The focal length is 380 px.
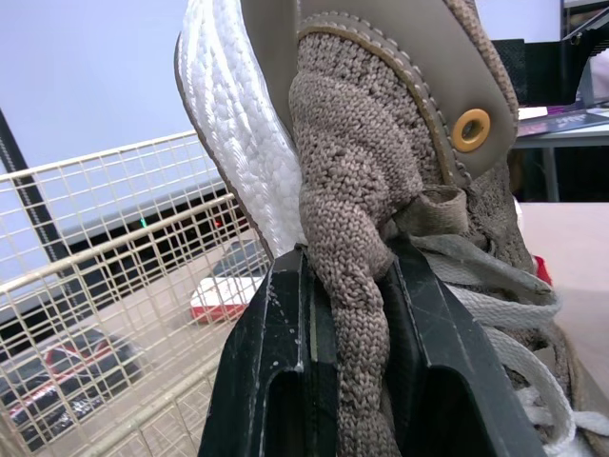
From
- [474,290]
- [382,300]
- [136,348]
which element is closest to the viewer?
[382,300]

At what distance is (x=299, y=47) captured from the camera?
0.271 feet

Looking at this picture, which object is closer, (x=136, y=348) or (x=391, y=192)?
(x=391, y=192)

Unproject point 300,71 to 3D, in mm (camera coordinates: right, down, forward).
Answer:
(-2, -35, 84)

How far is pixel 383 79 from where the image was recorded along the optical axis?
0.073m

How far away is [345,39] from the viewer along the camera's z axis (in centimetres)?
7.4

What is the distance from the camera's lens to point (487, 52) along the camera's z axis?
77mm

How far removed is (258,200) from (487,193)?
0.062 m

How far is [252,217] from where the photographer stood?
0.368 ft

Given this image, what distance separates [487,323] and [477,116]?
0.151ft

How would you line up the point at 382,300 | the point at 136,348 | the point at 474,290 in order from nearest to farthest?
1. the point at 382,300
2. the point at 474,290
3. the point at 136,348

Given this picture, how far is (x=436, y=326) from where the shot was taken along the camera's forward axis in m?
0.059

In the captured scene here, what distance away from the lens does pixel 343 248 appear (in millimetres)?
66

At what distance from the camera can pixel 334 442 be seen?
6.0 cm

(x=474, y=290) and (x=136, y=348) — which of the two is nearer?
(x=474, y=290)

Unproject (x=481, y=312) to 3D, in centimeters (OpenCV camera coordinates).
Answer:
(3.9, 1.9, 8.4)

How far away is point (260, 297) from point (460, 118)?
0.180 ft

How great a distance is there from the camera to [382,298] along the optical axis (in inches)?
2.57

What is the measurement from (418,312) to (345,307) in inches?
0.47

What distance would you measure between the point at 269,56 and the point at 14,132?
1.921 ft

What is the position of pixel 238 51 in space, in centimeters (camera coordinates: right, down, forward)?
(-1.9, -4.7, 10.0)

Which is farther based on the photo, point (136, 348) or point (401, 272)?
point (136, 348)

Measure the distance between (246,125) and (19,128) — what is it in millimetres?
580
